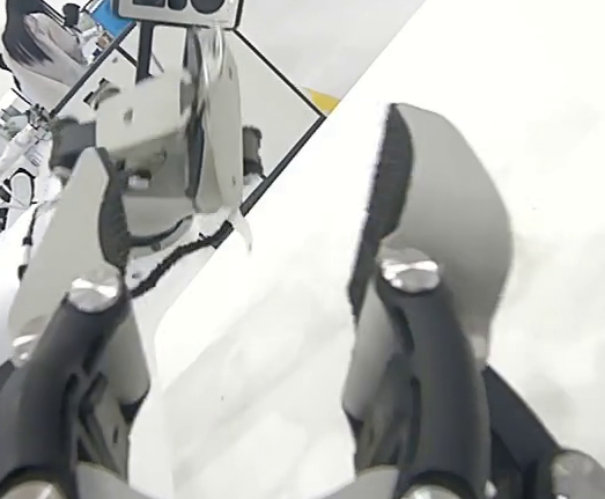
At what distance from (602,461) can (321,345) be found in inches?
7.77

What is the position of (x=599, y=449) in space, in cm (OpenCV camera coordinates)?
(11.6, 7.6, 24.8)

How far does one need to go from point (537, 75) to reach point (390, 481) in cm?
40.0

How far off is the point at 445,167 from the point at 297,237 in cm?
42.7

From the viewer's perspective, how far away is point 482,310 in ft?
0.303

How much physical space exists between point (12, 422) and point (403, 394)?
0.050 meters

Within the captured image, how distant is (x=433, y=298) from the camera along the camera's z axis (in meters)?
0.085

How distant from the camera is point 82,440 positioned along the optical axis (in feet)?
0.252

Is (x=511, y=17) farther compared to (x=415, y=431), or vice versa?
(x=511, y=17)

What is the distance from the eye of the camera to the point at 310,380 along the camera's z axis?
40.1cm

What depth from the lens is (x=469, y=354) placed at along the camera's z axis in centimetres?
8.3

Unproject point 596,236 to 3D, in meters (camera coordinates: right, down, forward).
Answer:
(0.146, -0.009, 0.301)

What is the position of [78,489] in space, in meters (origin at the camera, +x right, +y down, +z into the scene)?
(-0.025, 0.027, 0.066)

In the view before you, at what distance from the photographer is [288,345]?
0.441 meters

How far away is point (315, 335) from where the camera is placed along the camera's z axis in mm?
424

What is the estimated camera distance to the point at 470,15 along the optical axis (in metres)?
0.523

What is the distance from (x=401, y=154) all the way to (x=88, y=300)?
0.061 m

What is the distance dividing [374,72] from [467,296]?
55.9 cm

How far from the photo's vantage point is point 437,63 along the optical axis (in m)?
0.518
